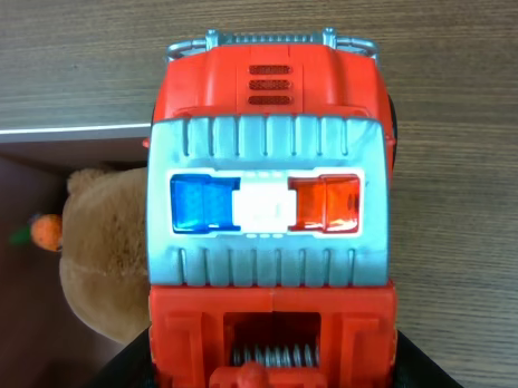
Prompt: If the plush at (103, 262) is tapped gently on its right side as the camera sees it, so it shifts a bit, are the red toy truck at (271, 201) and the plush at (103, 262) closer together or further apart afterwards?
Response: further apart

Prompt: Which would a vertical shutter slit moving right-to-left across the frame expose first, the red toy truck at (271, 201) or the plush at (103, 262)?
Response: the red toy truck

Prompt: Would the plush at (103, 262) take up less of the picture if it were relocated to the red toy truck at (271, 201)'s position?
Response: no

Prompt: With y measured downward from the top of the image, whose center has the higher y number, the red toy truck at (271, 201) or the plush at (103, 262)?
Response: the plush

